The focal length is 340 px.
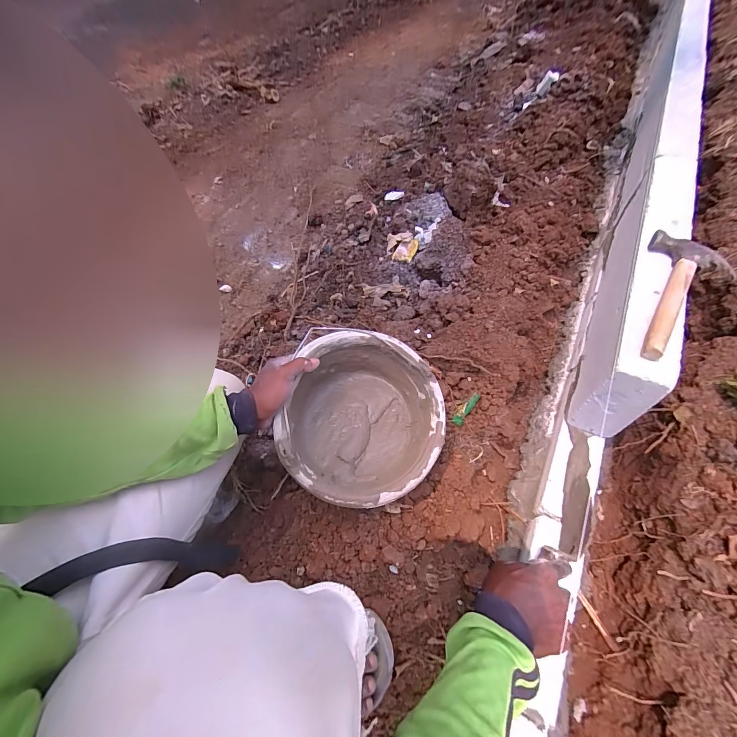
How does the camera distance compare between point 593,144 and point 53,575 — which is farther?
point 593,144

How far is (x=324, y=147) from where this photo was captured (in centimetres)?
165.2

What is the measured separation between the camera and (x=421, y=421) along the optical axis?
555 mm

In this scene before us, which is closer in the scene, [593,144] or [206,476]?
[206,476]

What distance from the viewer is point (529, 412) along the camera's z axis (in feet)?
2.544

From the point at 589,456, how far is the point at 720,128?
1.117m

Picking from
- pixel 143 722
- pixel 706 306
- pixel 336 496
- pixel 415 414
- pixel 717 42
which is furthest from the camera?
pixel 717 42

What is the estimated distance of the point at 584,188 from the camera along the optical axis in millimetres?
1111

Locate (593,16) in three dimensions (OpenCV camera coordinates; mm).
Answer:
(1212, -1895, 1843)

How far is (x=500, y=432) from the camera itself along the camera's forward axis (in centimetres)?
65.8

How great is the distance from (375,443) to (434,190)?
2.969 ft

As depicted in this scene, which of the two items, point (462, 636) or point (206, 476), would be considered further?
point (206, 476)

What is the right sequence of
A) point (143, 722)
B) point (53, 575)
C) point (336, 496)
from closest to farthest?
point (143, 722), point (53, 575), point (336, 496)

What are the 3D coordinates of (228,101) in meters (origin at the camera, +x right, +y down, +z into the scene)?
(-0.895, -1.714, 2.199)

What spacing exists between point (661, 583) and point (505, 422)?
0.302 m

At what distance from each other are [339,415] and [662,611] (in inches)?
20.63

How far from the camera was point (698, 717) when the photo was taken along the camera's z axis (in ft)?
1.266

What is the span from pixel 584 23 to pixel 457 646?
9.216 ft

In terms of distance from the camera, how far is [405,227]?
104.0 cm

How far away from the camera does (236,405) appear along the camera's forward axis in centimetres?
44.3

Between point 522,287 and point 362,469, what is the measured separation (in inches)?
23.13

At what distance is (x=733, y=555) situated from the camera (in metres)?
0.441

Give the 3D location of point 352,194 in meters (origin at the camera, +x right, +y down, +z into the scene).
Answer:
(-0.064, -0.707, 1.393)
